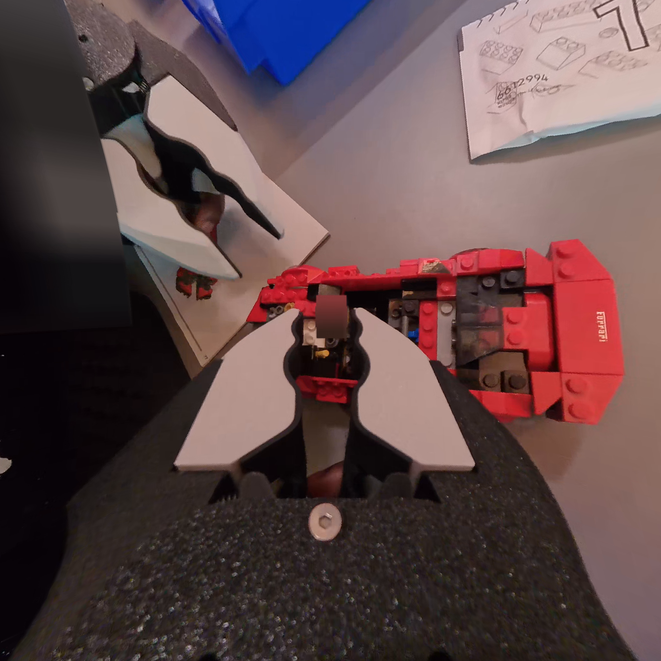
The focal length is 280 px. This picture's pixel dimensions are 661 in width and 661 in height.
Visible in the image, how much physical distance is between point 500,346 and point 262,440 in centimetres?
8.9

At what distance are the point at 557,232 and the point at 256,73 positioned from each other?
26.8 cm

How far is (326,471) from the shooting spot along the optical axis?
149 mm

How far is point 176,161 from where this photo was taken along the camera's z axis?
6.35 inches

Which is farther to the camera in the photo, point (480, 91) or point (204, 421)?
point (480, 91)

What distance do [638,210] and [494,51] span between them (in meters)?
0.120

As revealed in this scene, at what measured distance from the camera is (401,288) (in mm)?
137

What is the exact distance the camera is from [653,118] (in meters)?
0.125

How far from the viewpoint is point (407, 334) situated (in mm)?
129

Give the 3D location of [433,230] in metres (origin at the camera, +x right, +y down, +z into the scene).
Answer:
(0.057, -0.055, 0.153)

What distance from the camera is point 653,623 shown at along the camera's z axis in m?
0.095

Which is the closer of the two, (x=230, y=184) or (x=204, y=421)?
(x=204, y=421)

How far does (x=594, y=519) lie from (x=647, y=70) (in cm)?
19.1

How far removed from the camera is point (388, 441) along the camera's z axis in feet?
0.221

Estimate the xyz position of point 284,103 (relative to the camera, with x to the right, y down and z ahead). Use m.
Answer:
(-0.036, -0.179, 0.219)

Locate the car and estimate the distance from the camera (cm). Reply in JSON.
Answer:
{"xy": [513, 327], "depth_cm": 10.4}

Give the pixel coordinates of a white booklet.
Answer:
(286, 214)

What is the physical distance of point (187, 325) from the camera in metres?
0.209

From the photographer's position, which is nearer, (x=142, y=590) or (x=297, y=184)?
(x=142, y=590)
